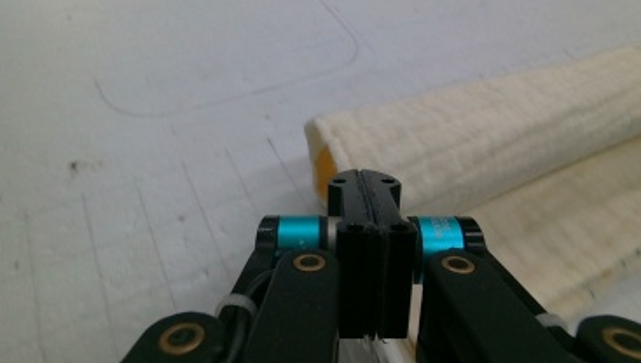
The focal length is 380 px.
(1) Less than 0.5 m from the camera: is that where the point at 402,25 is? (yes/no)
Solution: Yes
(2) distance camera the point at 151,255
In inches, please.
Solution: About 5 in
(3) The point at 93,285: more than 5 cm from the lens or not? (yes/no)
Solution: Yes
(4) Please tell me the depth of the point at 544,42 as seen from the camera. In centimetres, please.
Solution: About 26 cm
